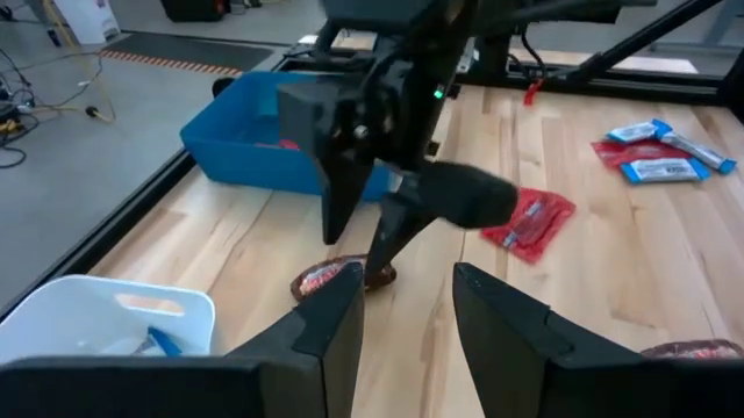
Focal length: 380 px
To sit in the horizontal centre of the image, should the red packet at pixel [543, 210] move right or left? Return JSON.
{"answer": "left"}
To drag the white bin at pixel [71, 321] across to the red packet, does it go up or down in the image? Return JSON.
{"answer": "up"}
Pretend the robot grabs the white bin at pixel [71, 321] and brings it to the red packet. Does the gripper carry it left or right in the frame? Return JSON.
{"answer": "right"}
